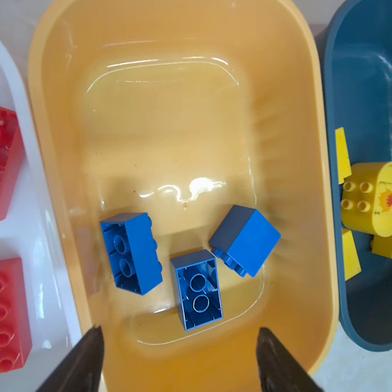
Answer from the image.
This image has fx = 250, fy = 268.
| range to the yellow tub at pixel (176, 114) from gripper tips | 15.1cm |
